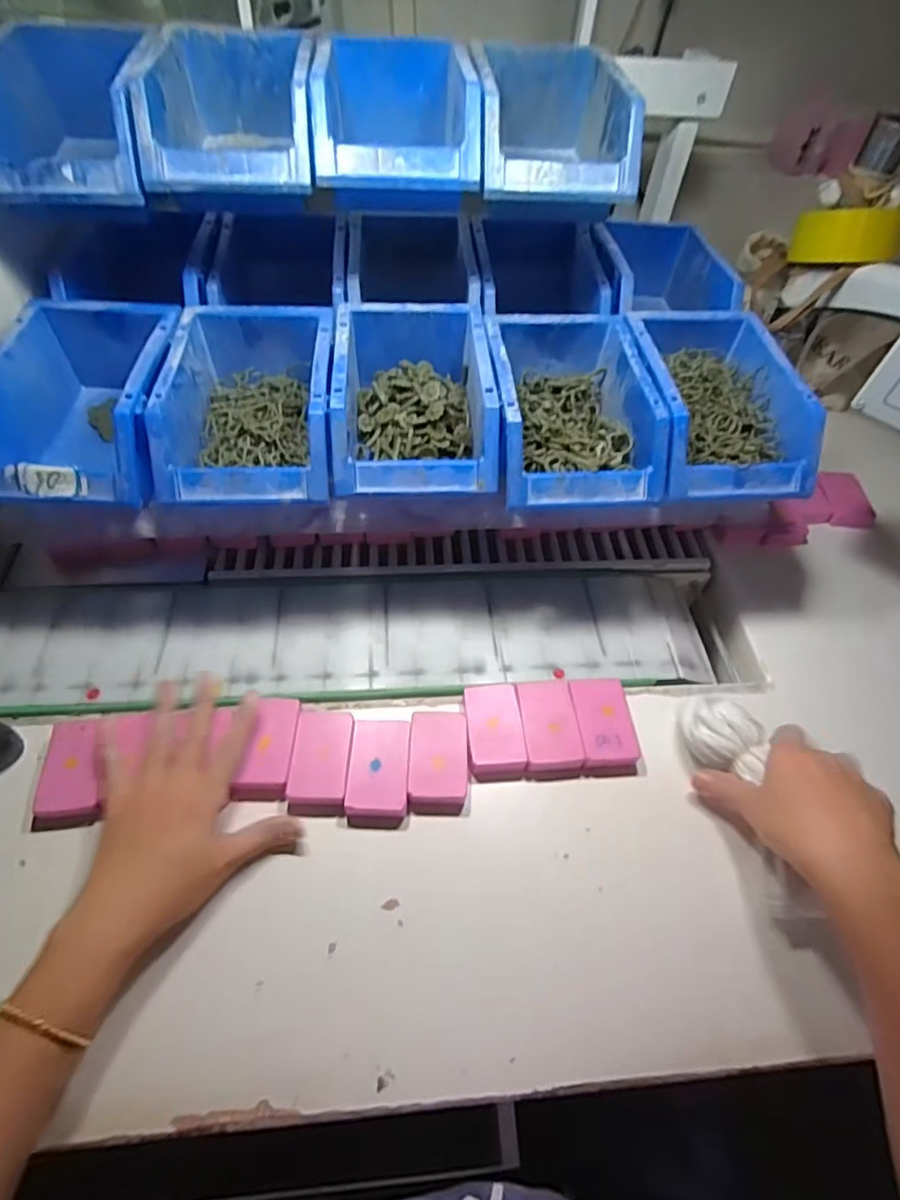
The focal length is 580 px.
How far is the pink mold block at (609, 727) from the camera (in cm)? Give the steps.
Endpoints: (597, 679), (615, 776)
Actual span ≈ 8.0 cm
Apparent span = √((615 - 597)² + (776 - 679)²) = 99 px
Depth = focal length · actual span / apparent span = 580 · 8.0 / 99 = 46.9 cm
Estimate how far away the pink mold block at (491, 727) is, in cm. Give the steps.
Endpoints: (490, 685), (501, 781)
Actual span ≈ 7.7 cm
Apparent span = √((501 - 490)² + (781 - 685)²) = 97 px
Depth = focal length · actual span / apparent span = 580 · 7.7 / 97 = 46.0 cm
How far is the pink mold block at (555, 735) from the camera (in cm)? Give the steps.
Endpoints: (544, 681), (556, 779)
Actual span ≈ 7.9 cm
Apparent span = √((556 - 544)² + (779 - 681)²) = 99 px
Depth = focal length · actual span / apparent span = 580 · 7.9 / 99 = 46.3 cm
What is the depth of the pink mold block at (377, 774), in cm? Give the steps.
Endpoints: (378, 720), (375, 828)
Actual span ≈ 8.2 cm
Apparent span = √((378 - 375)² + (828 - 720)²) = 108 px
Depth = focal length · actual span / apparent span = 580 · 8.2 / 108 = 44.0 cm
